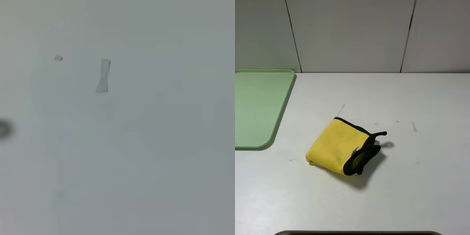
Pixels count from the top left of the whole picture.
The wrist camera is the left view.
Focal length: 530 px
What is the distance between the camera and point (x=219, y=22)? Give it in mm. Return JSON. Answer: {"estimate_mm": 502}
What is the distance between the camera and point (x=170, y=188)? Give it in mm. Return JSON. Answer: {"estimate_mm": 398}
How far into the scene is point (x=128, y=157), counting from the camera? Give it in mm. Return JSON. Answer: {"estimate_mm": 418}
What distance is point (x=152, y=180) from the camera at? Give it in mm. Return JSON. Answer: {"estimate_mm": 403}
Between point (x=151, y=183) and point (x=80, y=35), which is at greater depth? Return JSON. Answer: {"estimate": "point (x=80, y=35)"}
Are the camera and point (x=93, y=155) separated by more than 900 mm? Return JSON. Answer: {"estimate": false}
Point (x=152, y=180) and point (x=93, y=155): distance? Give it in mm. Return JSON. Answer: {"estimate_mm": 53}
